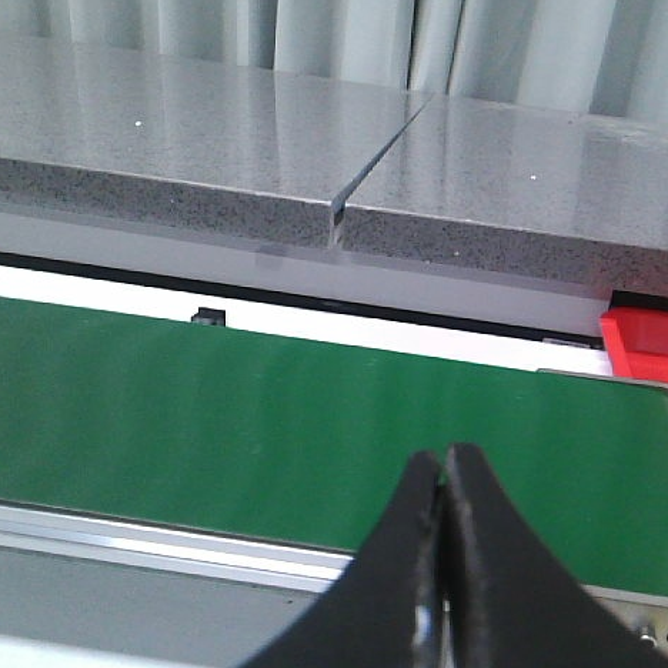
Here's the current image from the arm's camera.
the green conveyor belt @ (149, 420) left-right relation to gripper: left
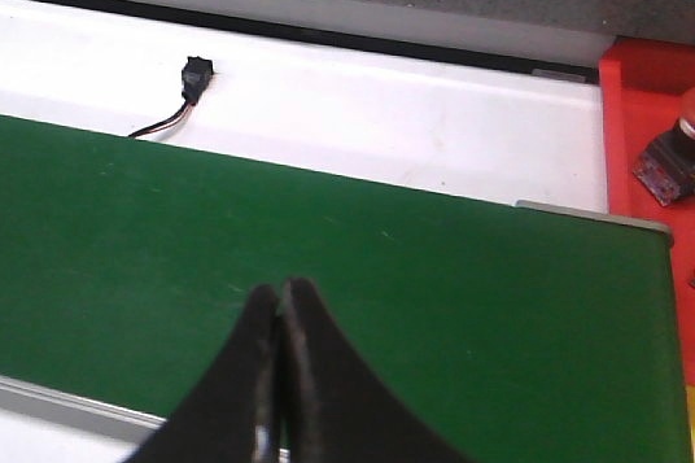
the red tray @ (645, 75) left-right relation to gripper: right
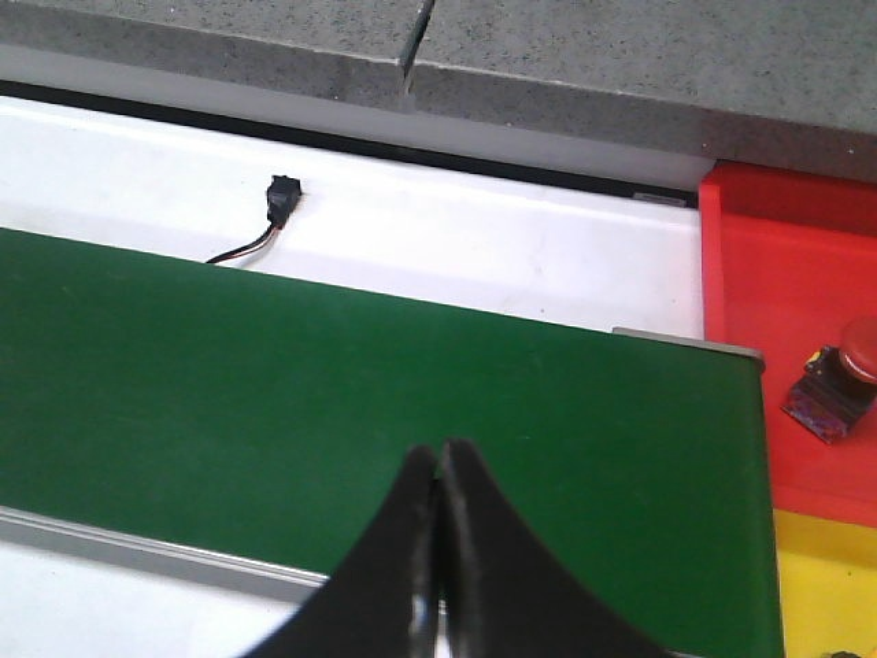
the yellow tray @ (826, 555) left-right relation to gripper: right
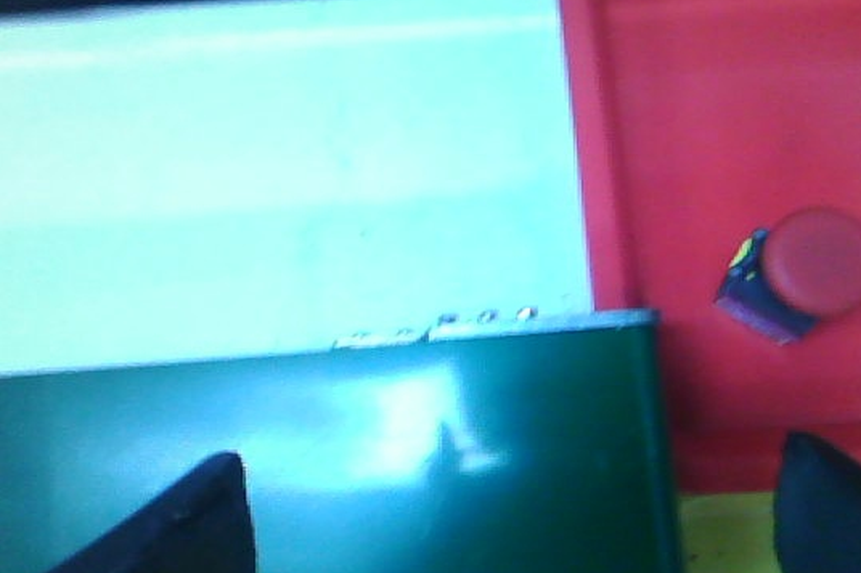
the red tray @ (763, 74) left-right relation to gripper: right
